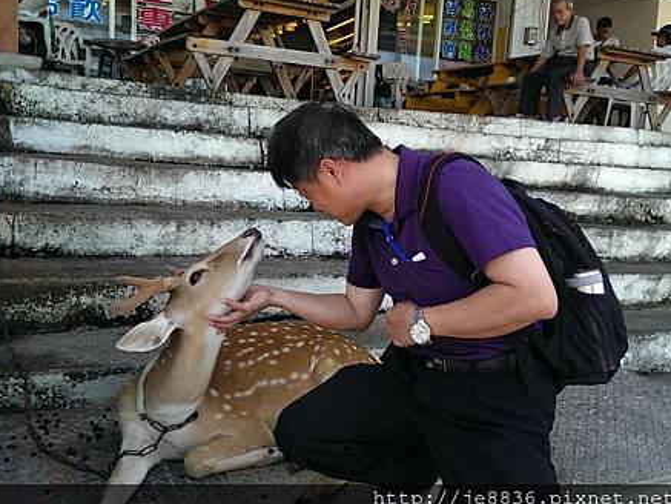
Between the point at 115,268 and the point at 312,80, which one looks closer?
the point at 115,268

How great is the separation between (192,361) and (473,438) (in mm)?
932

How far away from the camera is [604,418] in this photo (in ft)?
11.2

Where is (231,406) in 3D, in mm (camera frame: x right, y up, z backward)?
(-374, -552, -2563)

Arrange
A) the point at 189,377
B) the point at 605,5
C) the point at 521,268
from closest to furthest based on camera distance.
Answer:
the point at 521,268 < the point at 189,377 < the point at 605,5

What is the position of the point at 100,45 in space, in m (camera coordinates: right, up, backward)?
(-3.14, 2.76, -9.48)

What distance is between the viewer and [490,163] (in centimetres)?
577

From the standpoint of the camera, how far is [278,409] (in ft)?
8.63

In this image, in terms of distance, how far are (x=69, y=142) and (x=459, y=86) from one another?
7.85 meters

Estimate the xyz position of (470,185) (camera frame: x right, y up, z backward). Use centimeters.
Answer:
(34, 17, -186)

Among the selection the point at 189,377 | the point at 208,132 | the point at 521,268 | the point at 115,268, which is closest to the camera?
the point at 521,268

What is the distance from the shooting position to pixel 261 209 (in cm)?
471

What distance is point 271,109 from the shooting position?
17.9 ft

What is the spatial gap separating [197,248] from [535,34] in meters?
12.0

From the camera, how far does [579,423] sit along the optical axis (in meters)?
3.32

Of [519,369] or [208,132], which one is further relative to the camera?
[208,132]

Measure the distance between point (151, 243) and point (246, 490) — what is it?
6.04 feet

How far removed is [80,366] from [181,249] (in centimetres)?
120

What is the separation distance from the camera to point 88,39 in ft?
32.4

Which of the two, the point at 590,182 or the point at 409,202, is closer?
the point at 409,202

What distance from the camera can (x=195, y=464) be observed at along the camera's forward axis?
2.42 meters

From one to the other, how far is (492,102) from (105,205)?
7.50m

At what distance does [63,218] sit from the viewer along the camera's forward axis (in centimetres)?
363
